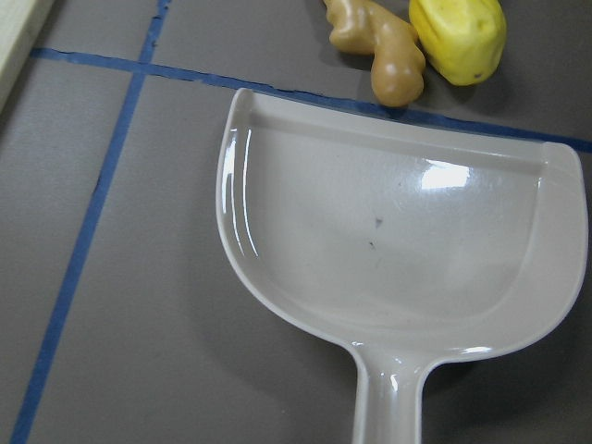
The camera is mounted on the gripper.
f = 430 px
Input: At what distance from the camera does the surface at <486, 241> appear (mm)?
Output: 292 mm.
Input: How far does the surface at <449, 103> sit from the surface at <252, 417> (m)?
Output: 0.260 m.
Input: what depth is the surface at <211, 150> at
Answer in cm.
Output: 30.7 cm.
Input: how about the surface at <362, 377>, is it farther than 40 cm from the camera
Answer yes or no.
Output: No.
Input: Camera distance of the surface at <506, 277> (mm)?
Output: 285 mm.
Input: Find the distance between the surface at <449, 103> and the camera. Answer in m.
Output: 0.326 m.
